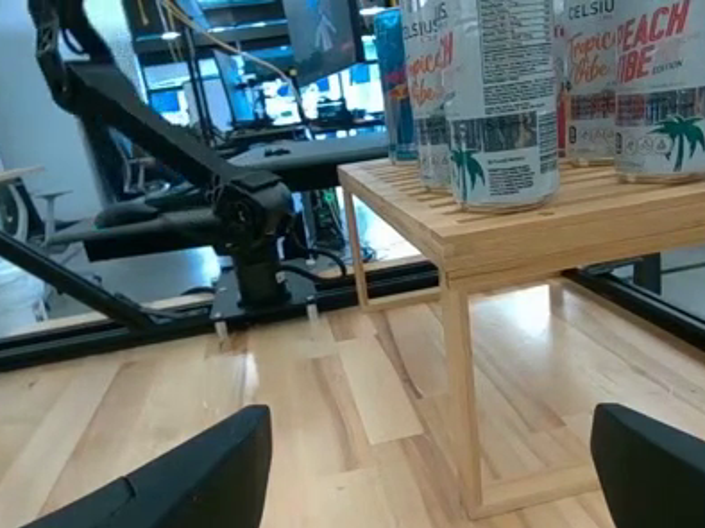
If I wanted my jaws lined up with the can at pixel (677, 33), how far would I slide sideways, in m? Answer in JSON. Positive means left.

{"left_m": -0.135}

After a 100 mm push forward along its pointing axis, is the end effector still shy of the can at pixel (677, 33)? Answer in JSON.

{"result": true}

